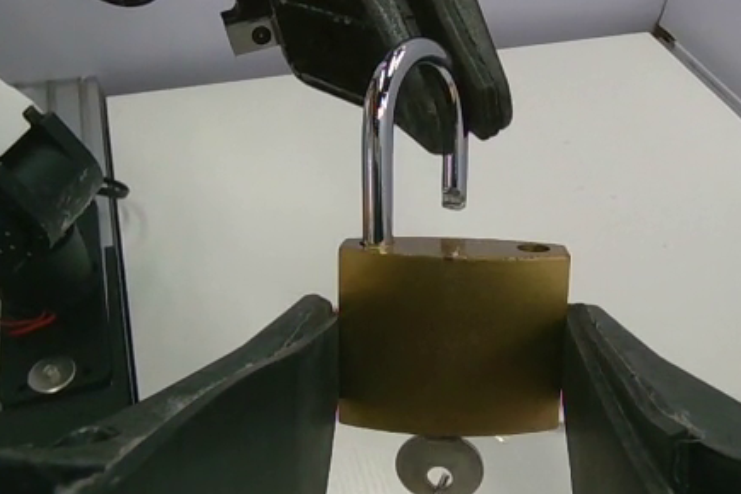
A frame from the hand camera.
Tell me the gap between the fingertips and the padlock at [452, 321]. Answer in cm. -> 1.5 centimeters.
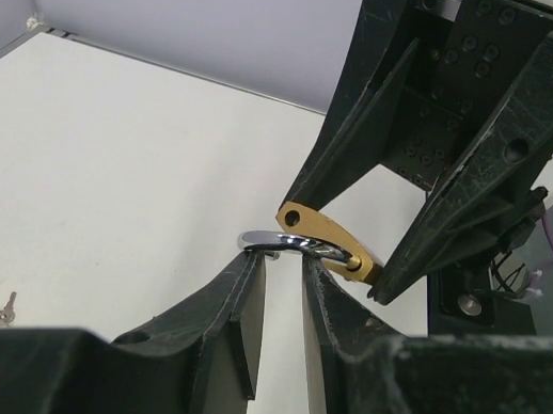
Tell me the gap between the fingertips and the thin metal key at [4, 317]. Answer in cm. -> 37.9 centimeters.
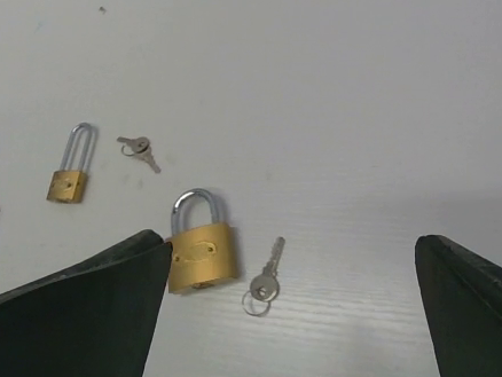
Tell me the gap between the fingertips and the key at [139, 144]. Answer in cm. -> 26.6 centimeters.
